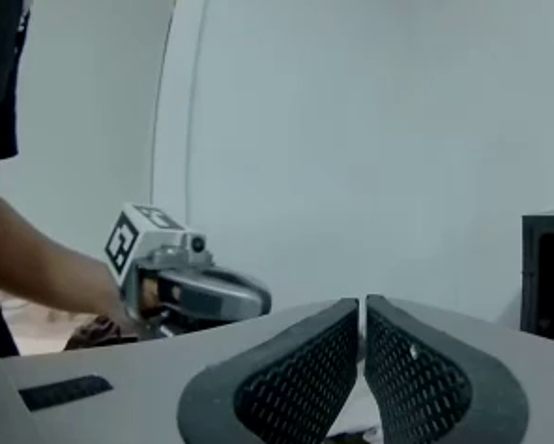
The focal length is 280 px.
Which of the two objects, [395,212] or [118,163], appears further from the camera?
[395,212]

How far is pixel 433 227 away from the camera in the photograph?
3.323 ft

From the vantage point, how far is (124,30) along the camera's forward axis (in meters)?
0.833

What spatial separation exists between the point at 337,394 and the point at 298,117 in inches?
35.87

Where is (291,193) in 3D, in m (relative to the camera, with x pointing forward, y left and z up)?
(0.922, -0.043, 0.089)

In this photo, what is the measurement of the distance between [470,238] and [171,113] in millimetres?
1081

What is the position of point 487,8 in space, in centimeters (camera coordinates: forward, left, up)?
(65.8, -75.0, 78.1)

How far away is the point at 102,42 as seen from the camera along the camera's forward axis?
82.1 cm

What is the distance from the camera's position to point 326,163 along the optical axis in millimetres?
944

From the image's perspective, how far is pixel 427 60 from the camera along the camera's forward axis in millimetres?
958

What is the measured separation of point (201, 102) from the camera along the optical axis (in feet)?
2.740

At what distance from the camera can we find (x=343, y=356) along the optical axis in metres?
0.099

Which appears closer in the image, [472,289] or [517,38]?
[517,38]

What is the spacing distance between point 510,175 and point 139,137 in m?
1.211

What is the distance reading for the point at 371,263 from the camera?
100.8cm

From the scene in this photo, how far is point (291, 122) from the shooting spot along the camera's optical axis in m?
0.907

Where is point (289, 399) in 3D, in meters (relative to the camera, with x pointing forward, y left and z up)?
(0.083, -0.001, -0.054)

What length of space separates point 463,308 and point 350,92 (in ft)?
3.047

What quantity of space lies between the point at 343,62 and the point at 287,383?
3.589ft

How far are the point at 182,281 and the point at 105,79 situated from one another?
0.903 m
